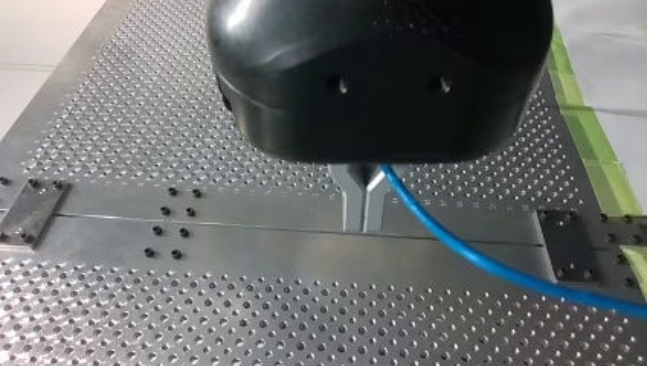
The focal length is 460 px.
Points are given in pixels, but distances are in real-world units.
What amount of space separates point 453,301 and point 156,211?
0.358 m

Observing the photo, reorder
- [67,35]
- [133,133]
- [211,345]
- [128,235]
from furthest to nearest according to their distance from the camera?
[67,35], [133,133], [128,235], [211,345]

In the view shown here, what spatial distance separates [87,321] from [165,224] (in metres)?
0.131

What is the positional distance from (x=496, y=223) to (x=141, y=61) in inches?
23.57

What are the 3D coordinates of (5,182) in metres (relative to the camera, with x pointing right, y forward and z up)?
(-0.404, 0.580, 0.019)

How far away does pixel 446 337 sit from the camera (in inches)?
18.29

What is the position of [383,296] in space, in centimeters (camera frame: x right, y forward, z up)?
(5.9, 49.3, -10.6)

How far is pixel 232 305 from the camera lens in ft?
1.572

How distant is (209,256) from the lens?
517 mm

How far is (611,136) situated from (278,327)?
0.541m

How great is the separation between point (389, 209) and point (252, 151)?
0.203 metres

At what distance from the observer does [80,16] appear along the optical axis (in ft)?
2.787

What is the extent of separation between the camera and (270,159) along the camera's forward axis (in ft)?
2.032

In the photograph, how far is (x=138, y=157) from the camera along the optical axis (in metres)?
0.614

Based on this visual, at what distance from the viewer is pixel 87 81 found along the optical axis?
0.718m

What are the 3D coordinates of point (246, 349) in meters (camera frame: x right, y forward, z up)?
(-0.079, 0.449, -0.147)

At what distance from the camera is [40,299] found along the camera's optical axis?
1.573 ft

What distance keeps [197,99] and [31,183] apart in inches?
9.72

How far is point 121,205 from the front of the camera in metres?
0.562

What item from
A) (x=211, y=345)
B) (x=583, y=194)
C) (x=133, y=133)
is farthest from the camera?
(x=133, y=133)

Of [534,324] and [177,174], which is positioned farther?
[177,174]

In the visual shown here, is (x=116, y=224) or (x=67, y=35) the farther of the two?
(x=67, y=35)

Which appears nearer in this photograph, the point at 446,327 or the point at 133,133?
the point at 446,327
